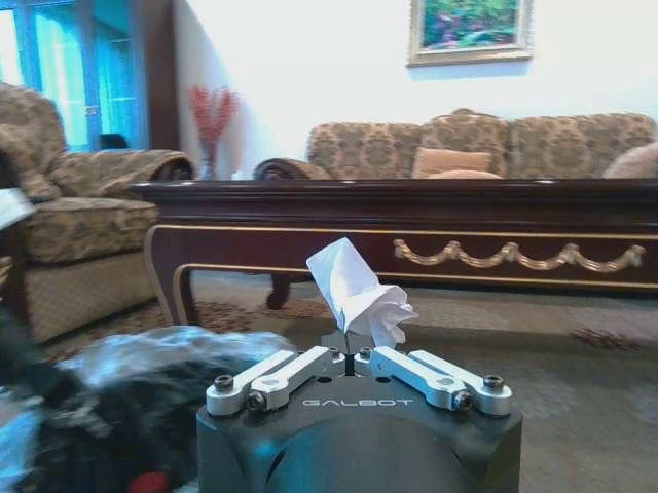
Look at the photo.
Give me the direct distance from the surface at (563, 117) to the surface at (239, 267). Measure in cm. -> 234 cm
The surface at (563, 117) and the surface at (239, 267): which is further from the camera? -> the surface at (563, 117)
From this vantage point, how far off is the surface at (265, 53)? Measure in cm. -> 304 cm
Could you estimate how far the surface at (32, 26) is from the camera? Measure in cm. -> 307 cm
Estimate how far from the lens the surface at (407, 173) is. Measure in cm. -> 257 cm
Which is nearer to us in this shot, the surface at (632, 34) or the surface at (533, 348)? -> the surface at (533, 348)
